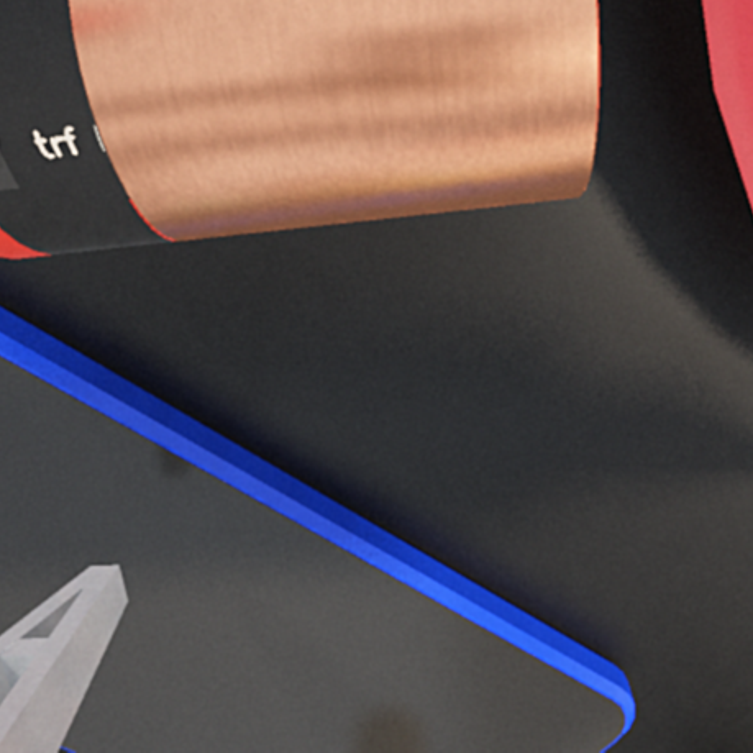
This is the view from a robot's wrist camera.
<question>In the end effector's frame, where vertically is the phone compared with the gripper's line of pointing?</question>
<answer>down 0.012m</answer>
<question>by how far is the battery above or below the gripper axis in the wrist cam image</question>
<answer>up 0.062m</answer>
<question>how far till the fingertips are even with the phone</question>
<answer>0.015m</answer>
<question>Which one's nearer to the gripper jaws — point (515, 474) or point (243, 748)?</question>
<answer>point (515, 474)</answer>
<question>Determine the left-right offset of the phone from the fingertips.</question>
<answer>left 0.046m</answer>
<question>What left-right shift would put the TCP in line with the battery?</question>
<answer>left 0.026m</answer>
